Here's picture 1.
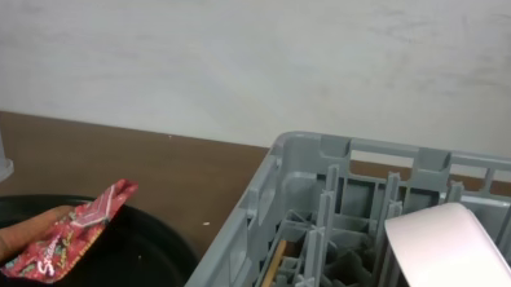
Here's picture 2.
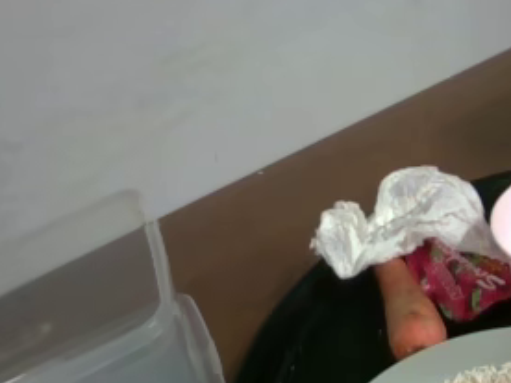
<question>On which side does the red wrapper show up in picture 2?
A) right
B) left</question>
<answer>A)</answer>
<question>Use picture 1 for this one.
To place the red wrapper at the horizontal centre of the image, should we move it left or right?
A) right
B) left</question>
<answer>A)</answer>
